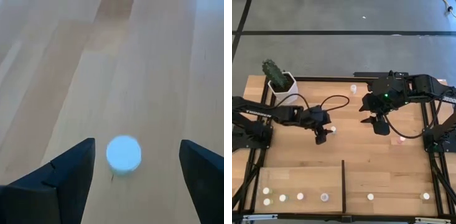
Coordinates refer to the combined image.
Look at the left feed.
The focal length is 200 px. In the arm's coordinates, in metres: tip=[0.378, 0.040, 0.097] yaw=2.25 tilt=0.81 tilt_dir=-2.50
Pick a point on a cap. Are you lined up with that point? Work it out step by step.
Cap: at (123, 154)
Spot straight below the gripper: (132, 165)
Gap right in the image: about -0.007 m
Gap up in the image: about 0.008 m
Image right, in the arm's axes = (cos(yaw), sin(yaw)) = (cos(2.25), sin(2.25)) = (-0.628, 0.778)
Image up, in the arm's axes = (-sin(yaw), cos(yaw)) = (-0.778, -0.628)
Move = gap right * image right + gap up * image up = -0.007 * (-0.628, 0.778) + 0.008 * (-0.778, -0.628) = (-0.002, -0.010) m
Target = tip + move = (0.378, 0.040) + (-0.002, -0.010) = (0.376, 0.030) m
Length of the move = sqrt((-0.002)^2 + (-0.010)^2) = 0.010 m
Lined up (within 0.02 m)? 0.010 < 0.02, so yes
